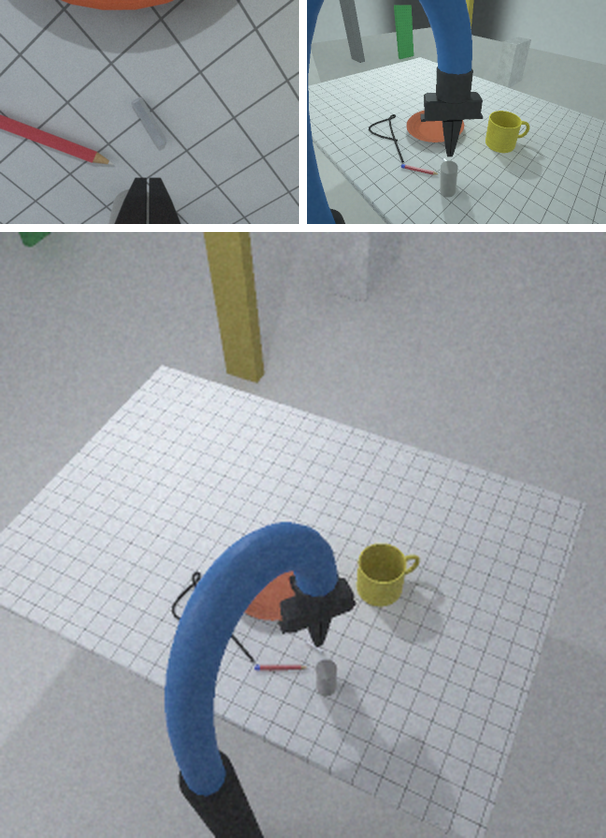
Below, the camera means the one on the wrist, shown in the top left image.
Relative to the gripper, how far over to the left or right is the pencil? left by 6.6 cm
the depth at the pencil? ~13.7 cm
